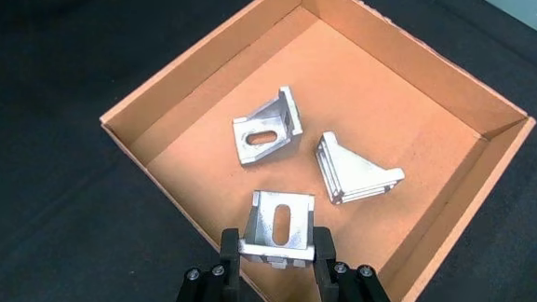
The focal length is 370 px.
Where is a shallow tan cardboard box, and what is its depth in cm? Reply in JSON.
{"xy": [368, 83], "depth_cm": 29.0}
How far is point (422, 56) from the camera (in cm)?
26.7
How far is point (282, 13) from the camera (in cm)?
31.2
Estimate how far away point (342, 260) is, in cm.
22.8
